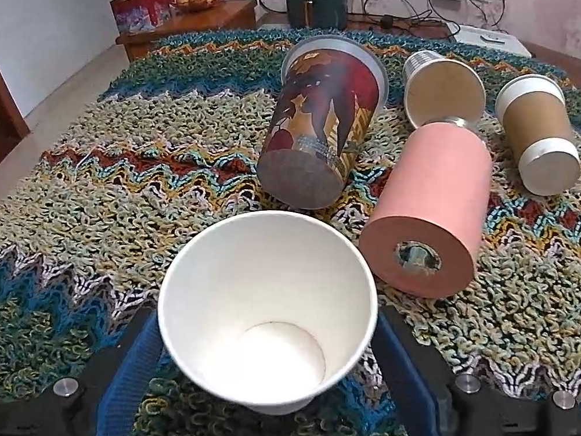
> From where this photo was taken, how far away is the brown sleeved cup at x=538, y=134? (Unit: cm) Return JSON.
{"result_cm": 20.4}
> Find the depth of the pink cup at x=434, y=204. (Unit: cm) Return JSON.
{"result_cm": 15.8}
> How much is the width of the dark patterned cup at x=324, y=122? (Unit: cm) Return JSON.
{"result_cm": 6.1}
> Given the white-rimmed paper cup at x=443, y=93 and the white paper cup at x=269, y=320, return the one farther from the camera. Return JSON.
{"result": "white-rimmed paper cup"}
